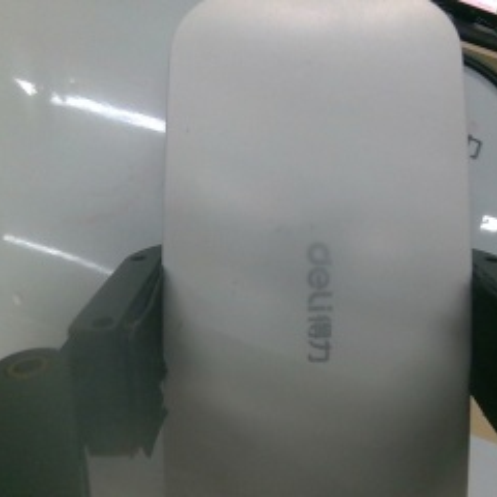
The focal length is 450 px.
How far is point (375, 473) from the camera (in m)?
0.085
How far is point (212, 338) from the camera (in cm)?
8.5
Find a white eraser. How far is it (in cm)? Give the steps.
Location: (315, 243)
Edges: (164, 248), (469, 248)
Apparent span = 469 − 164 = 305 px
Real span ≈ 5.8 cm
Depth = focal length × real span ÷ apparent span = 450 × 5.8 ÷ 305 = 8.6 cm
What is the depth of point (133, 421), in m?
0.073
